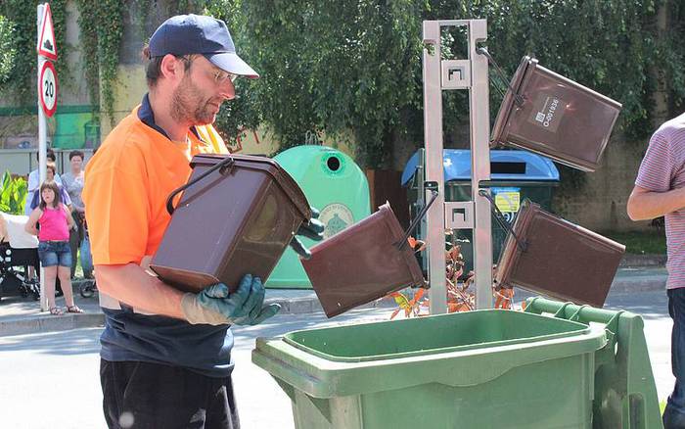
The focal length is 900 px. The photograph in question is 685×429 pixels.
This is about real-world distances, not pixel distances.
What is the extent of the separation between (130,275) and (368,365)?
2.37ft

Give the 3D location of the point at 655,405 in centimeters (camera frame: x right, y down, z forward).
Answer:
(84, 51, 242)

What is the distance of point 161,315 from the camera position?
247cm

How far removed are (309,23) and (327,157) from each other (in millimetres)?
2521

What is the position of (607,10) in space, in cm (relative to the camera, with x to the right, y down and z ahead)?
(419, -323, 1425)

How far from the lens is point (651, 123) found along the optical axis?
1905 centimetres

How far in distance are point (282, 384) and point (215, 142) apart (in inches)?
33.5

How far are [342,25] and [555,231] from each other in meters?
10.4

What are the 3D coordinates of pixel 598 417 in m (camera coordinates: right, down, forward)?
(0.70, 0.56, 2.48)

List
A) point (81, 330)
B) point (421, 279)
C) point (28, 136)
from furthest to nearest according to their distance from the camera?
point (28, 136)
point (81, 330)
point (421, 279)

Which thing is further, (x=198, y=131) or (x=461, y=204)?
(x=461, y=204)

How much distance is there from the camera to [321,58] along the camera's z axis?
44.9 feet

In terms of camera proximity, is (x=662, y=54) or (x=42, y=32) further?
(x=662, y=54)

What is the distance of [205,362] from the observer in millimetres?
2549

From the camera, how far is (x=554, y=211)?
18.8 meters

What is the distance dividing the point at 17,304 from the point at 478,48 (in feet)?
29.6

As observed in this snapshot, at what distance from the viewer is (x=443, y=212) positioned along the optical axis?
3.59m

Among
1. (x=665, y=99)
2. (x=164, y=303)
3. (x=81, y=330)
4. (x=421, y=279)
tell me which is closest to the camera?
(x=164, y=303)

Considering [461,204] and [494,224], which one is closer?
[461,204]

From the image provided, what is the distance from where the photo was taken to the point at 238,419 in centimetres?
278

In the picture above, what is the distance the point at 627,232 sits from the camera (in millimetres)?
19156

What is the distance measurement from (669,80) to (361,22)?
6078mm

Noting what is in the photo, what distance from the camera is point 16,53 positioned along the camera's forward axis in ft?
73.2
